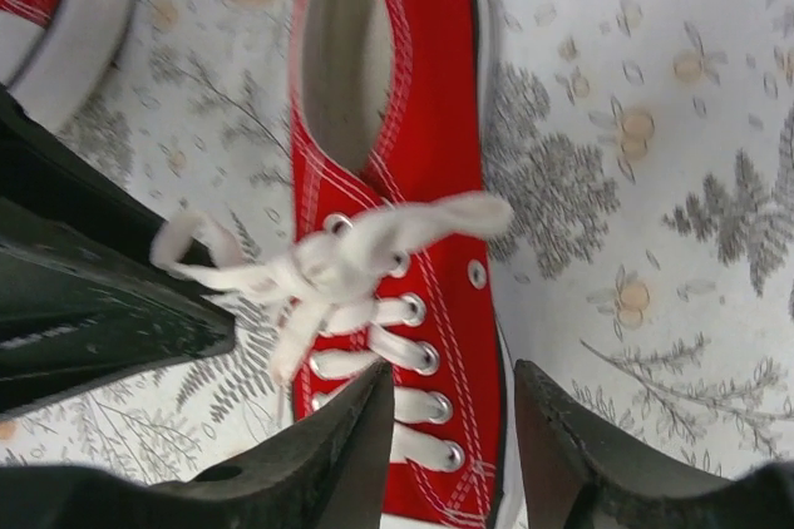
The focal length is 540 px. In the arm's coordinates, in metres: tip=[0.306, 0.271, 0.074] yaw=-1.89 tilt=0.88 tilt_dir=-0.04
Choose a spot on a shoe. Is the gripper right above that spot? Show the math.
Shoe: at (45, 43)
Where the gripper would land: (473, 363)
Gap right in the image ≈ -0.191 m
Gap up in the image ≈ 0.128 m
Image right, in the arm's axes = (cos(yaw), sin(yaw)) = (cos(-1.89), sin(-1.89)) = (-0.314, -0.949)
Image up, in the arm's axes = (-sin(yaw), cos(yaw)) = (0.949, -0.314)
Move = gap right * image right + gap up * image up = -0.191 * (-0.314, -0.949) + 0.128 * (0.949, -0.314) = (0.181, 0.141) m
Goal = tip + move = (0.306, 0.271) + (0.181, 0.141) = (0.487, 0.412) m
Length of the move = sqrt(0.181^2 + 0.141^2) = 0.229 m
Lined up (within 0.02 m)? 0.229 >= 0.02, so no
